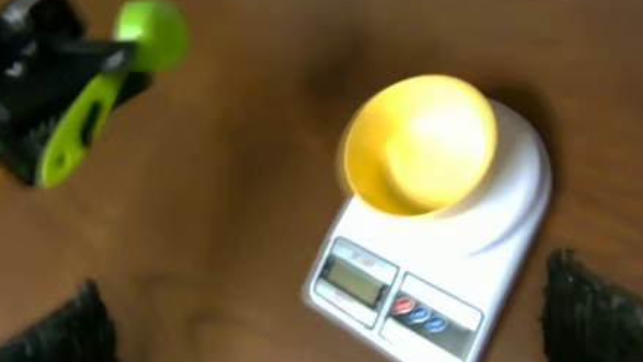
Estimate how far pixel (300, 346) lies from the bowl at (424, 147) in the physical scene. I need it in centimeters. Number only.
20.6
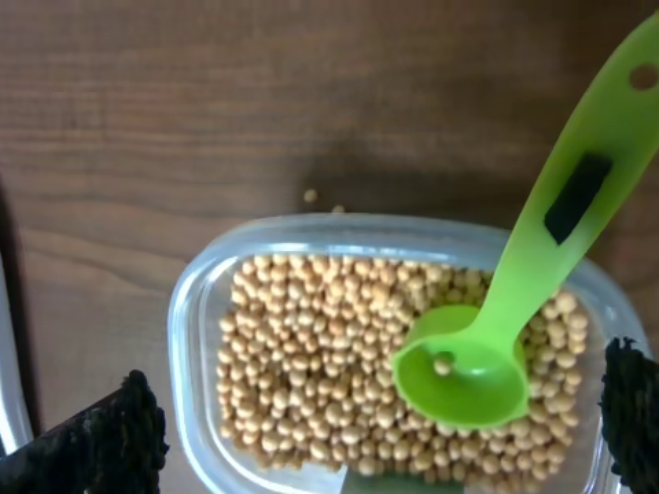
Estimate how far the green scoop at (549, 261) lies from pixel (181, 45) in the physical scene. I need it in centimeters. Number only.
19.3
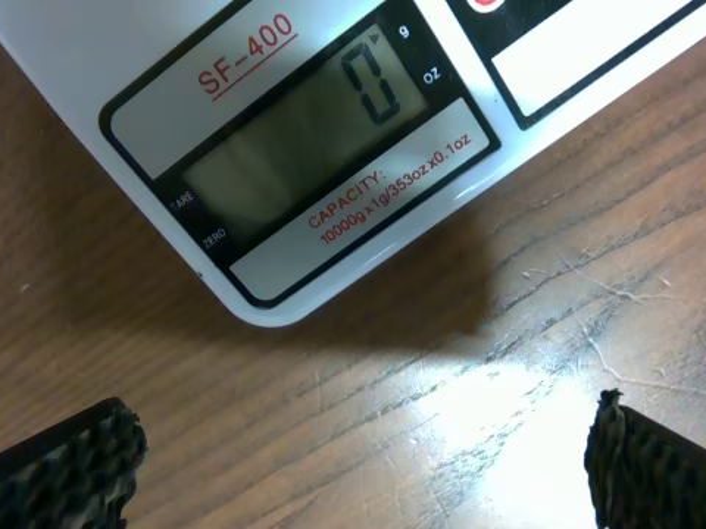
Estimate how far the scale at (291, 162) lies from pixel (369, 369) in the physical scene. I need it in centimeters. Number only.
6.1
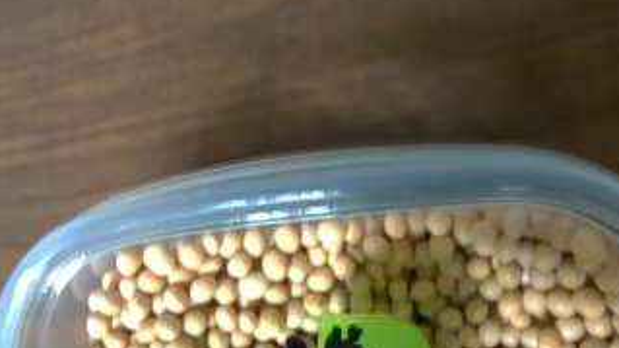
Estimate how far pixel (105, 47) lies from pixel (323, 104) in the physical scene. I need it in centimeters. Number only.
8.2
